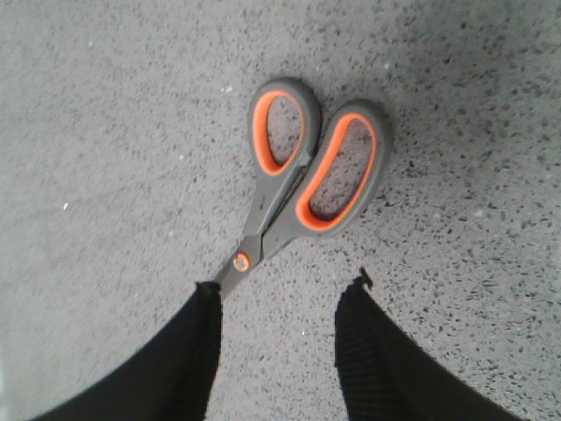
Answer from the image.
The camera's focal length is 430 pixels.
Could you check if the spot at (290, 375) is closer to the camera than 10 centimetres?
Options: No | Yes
No

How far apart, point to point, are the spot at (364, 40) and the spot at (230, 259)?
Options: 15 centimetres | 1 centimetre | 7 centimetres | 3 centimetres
15 centimetres

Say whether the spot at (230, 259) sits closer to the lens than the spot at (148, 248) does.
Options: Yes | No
Yes

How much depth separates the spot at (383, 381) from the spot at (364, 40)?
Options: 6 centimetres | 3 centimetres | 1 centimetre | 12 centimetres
12 centimetres

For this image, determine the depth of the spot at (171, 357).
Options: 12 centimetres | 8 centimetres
8 centimetres

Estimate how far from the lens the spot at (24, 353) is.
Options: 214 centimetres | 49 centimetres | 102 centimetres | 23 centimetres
49 centimetres

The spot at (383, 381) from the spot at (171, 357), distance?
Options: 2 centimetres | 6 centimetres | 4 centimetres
4 centimetres

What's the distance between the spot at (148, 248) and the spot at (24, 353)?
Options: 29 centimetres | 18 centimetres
29 centimetres

